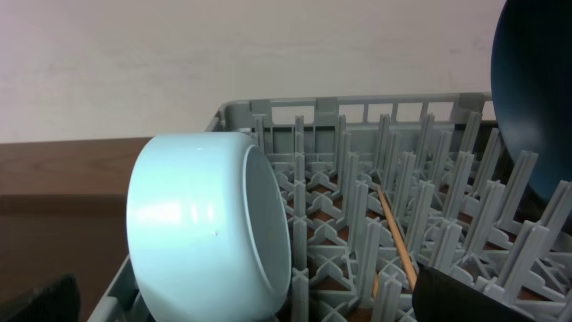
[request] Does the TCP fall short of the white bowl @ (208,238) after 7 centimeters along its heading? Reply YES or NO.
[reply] NO
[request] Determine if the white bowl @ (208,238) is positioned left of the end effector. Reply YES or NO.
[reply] YES
